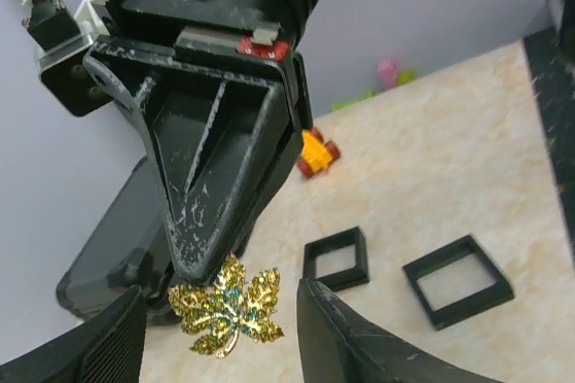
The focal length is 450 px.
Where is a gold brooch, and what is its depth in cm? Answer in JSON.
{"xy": [220, 308], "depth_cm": 16.8}
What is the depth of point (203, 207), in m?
0.174
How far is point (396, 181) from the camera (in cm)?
54.2
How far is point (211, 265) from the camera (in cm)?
16.7
